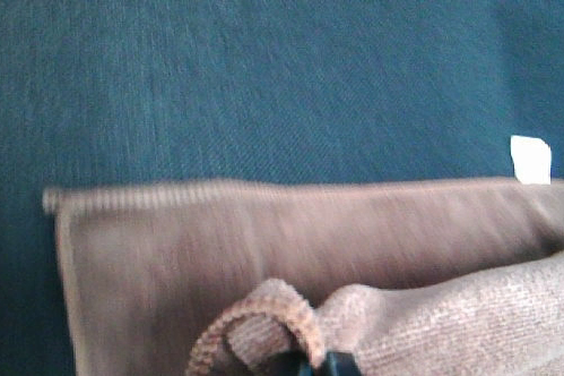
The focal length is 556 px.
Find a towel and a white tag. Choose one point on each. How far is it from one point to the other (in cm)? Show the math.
Towel: at (293, 259), depth ≈ 21.8 cm
White tag: at (532, 156), depth ≈ 32.2 cm
Difference in the image plane ≈ 14.5 cm
Depth difference = 32.2 - 21.8 = 10.4 cm
Straight-line distance = sqrt(difference in the image plane^2 + depth difference^2) = sqrt(14.5^2 + 10.4^2) = 17.8 cm
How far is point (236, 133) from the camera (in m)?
0.217
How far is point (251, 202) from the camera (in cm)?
21.2
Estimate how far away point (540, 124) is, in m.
0.335
